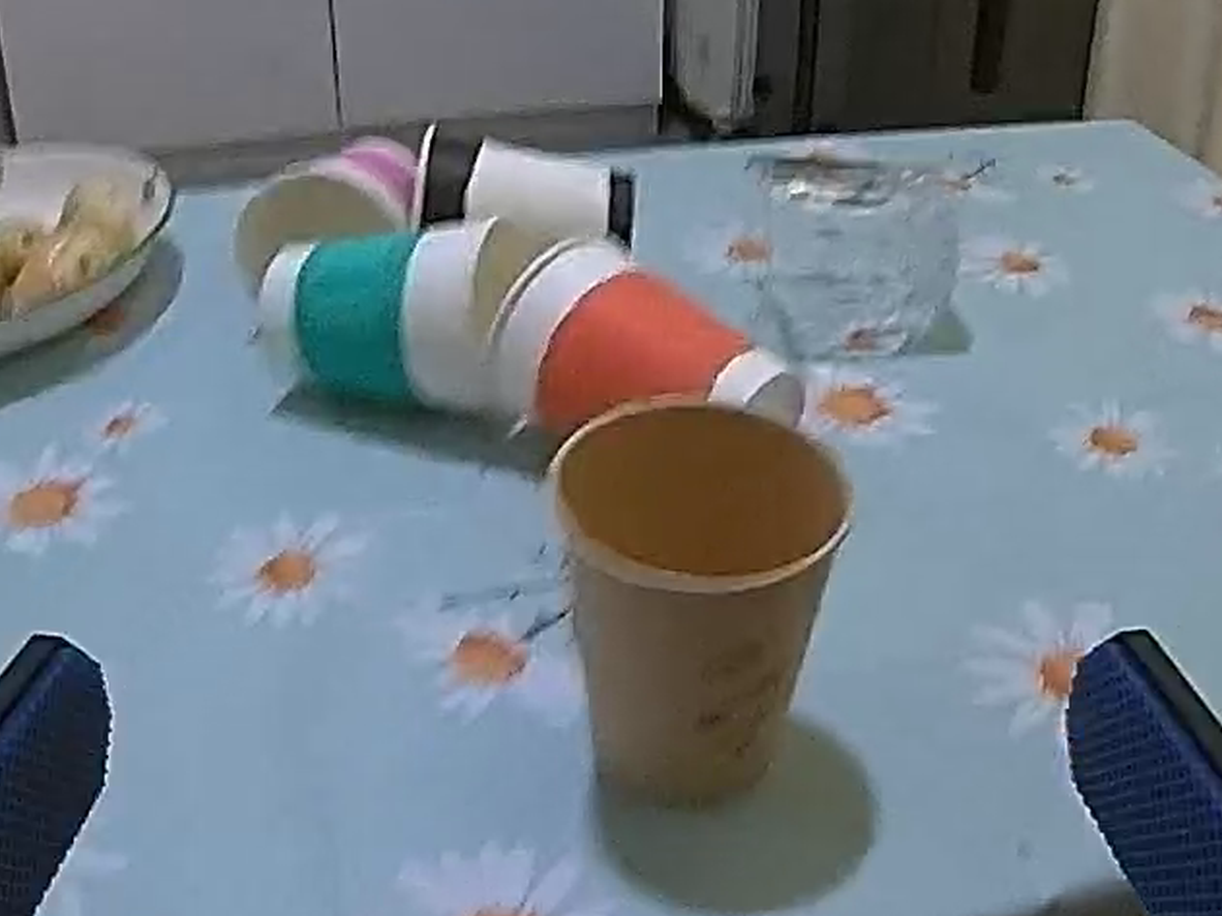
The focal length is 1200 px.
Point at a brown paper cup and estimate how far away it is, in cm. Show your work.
Position in the image: (702, 519)
Edge pixels: (684, 401), (749, 787)
Apparent span = sqrt((749 - 684)^2 + (787 - 401)^2) = 391 px
Physical span: about 10.1 cm
Distance = focal length * physical span / apparent span = 1200 * 10.1 / 391 = 31.0 cm
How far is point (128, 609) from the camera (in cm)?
35.2
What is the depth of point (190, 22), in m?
1.632
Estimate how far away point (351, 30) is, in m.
1.698
